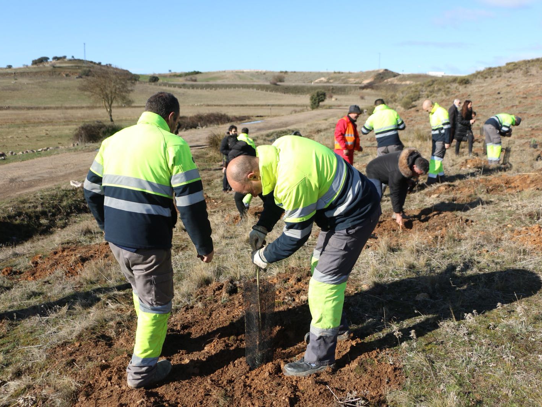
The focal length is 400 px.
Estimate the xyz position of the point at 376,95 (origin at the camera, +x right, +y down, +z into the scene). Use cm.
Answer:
(1642, -1683, 6287)

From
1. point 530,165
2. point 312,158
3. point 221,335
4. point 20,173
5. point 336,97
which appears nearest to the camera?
point 312,158

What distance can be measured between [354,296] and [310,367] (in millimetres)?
1467

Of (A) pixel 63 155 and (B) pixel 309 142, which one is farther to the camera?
(A) pixel 63 155

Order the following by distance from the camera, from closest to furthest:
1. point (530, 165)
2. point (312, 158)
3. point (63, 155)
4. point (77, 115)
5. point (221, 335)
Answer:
point (312, 158) → point (221, 335) → point (530, 165) → point (63, 155) → point (77, 115)

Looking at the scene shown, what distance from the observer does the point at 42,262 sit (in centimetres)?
611

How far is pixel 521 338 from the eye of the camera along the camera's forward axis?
3.43 m

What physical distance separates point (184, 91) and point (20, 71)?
37.5 m

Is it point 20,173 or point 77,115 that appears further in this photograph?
point 77,115

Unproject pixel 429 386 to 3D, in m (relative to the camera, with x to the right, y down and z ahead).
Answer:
(1.17, 1.35, 2.99)

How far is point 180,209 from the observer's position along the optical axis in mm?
2737

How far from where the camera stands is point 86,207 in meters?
9.93

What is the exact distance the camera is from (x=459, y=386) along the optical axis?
2962 mm

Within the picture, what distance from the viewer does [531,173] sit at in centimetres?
835

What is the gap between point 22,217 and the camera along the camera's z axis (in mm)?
8484

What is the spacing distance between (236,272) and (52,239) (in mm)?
4415

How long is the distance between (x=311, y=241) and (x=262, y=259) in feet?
10.8

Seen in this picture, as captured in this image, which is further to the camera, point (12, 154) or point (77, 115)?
point (77, 115)

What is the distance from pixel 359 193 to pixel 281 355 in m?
1.62

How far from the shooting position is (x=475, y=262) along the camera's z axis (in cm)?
485

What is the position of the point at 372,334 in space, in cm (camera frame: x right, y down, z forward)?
(94, 120, 371)

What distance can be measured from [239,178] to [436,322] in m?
2.48

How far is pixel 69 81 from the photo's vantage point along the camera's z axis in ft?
216
